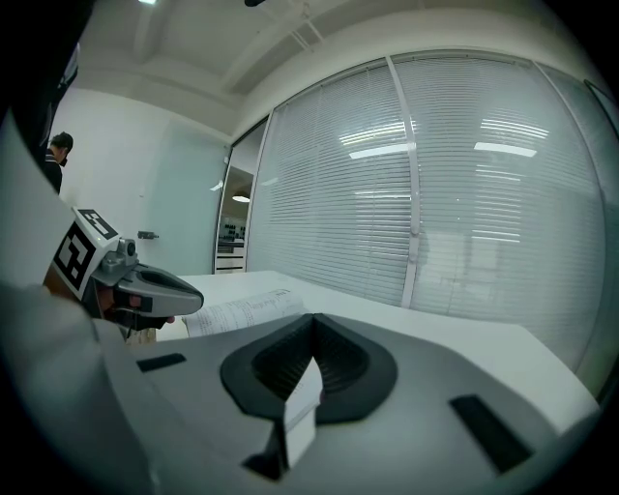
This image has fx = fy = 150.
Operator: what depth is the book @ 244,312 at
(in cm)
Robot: 25.2 centimetres
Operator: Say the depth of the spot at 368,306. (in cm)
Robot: 46.3 centimetres
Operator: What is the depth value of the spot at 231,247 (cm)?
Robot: 218.6 centimetres
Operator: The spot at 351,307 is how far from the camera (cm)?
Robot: 45.3 centimetres
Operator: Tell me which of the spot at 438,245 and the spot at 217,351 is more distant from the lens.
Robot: The spot at 438,245
